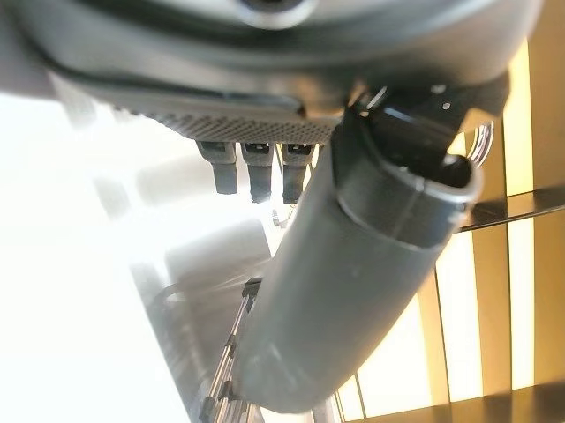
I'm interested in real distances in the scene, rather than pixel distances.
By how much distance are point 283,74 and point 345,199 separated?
2.7 cm

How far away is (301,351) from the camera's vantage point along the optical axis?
0.07 m

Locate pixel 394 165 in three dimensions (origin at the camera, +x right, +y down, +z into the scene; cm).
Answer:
(2.0, -1.2, 5.4)

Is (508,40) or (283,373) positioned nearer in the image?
(508,40)

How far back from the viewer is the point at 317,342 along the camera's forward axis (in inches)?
2.83

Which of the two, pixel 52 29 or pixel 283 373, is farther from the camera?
pixel 283 373

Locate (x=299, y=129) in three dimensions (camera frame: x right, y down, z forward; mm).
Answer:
(2, -28, 79)

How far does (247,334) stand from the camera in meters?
0.09

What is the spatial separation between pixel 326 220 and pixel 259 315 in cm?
3.9

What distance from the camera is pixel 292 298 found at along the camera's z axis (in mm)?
69

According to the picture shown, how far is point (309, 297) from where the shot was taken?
6.6 cm

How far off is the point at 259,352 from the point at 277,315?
1.8cm

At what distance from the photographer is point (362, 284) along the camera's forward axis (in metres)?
0.06

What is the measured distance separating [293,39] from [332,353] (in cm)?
7.2

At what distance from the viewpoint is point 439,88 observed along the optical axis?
2.06 inches

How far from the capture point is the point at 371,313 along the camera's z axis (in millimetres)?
63

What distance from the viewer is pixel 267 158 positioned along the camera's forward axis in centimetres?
13.7

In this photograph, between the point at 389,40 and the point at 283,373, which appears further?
the point at 283,373

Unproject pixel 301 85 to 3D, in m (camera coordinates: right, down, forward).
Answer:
(0.001, -0.027, 0.052)
